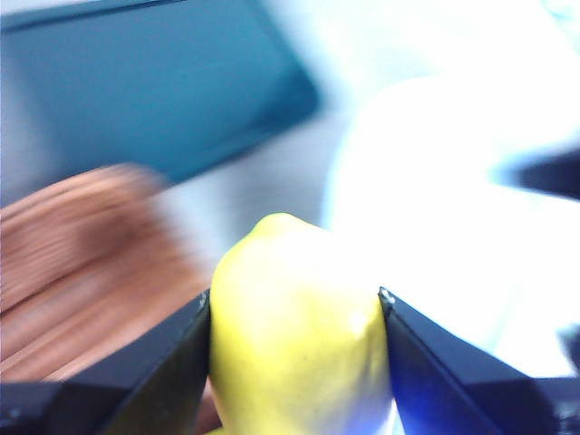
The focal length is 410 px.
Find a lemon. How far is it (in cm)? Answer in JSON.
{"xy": [299, 367], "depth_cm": 10.1}
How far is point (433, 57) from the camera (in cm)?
54.5
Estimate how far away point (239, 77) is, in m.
0.378
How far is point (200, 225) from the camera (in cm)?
32.2
